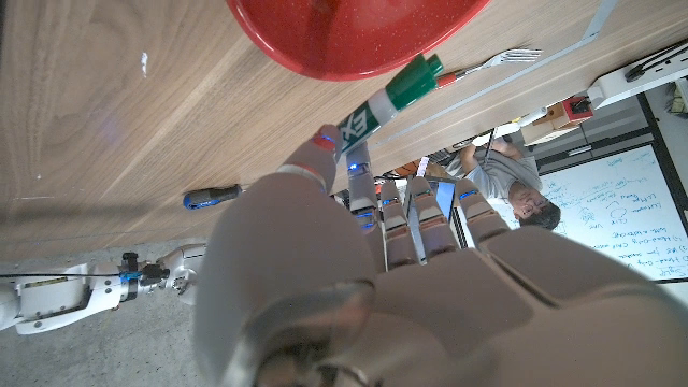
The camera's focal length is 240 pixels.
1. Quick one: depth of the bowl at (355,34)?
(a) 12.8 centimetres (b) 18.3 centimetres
(b)
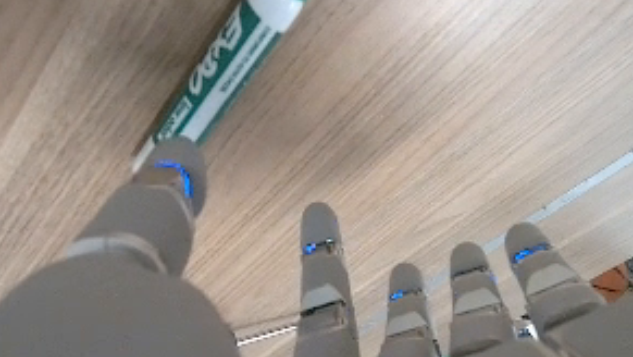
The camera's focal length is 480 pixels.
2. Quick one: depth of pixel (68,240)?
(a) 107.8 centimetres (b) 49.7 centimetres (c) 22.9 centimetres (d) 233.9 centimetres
(c)
